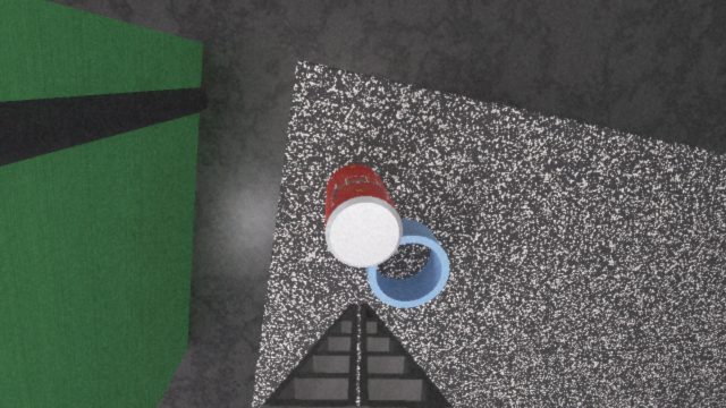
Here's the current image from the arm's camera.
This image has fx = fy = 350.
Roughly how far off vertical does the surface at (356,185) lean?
0°
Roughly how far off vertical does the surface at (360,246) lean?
90°
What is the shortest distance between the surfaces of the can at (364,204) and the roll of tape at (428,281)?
2.2 cm
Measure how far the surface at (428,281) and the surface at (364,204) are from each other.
18.6 cm
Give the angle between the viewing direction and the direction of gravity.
21°
